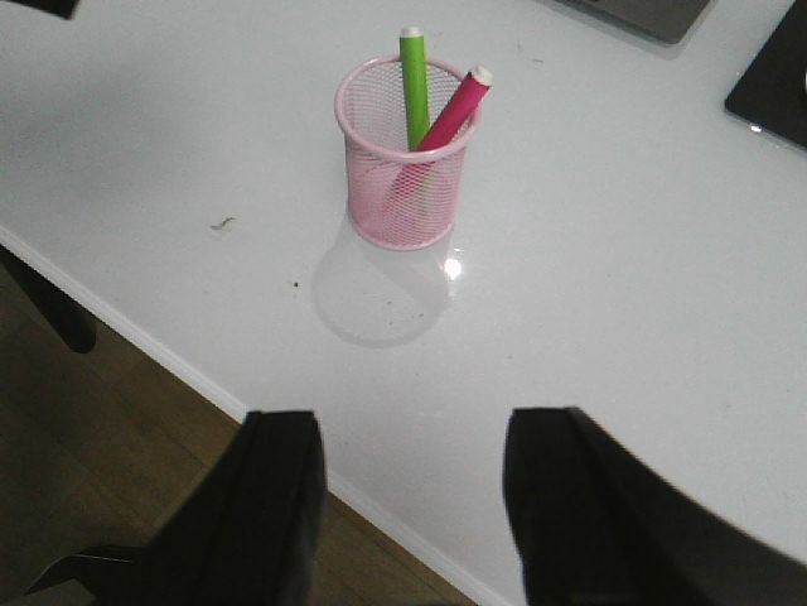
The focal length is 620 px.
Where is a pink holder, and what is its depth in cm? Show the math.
Pixel: (401, 190)
Edges: (345, 140), (461, 169)
Size in pixels = sqrt((461 - 345)^2 + (169 - 140)^2) = 120 px
Physical size ≈ 7.5 cm
Depth = focal length * physical size / size in pixels = 620 * 7.5 / 120 = 38.8 cm
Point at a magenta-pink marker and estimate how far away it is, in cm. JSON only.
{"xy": [474, 85], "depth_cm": 36.3}
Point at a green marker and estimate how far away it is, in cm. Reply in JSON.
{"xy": [412, 49], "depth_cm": 38.2}
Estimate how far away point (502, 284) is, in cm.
43.3
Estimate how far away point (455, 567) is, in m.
0.339
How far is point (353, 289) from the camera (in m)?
0.426
